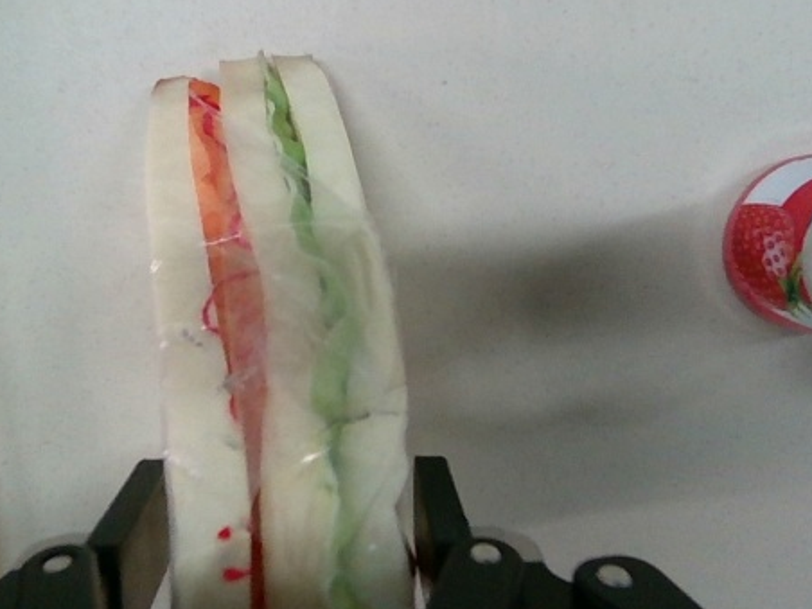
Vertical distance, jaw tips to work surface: 43 mm
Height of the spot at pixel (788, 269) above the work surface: 29 mm
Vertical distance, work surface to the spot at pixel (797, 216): 27 mm
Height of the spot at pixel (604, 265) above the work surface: 0 mm
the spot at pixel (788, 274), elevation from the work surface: 29 mm
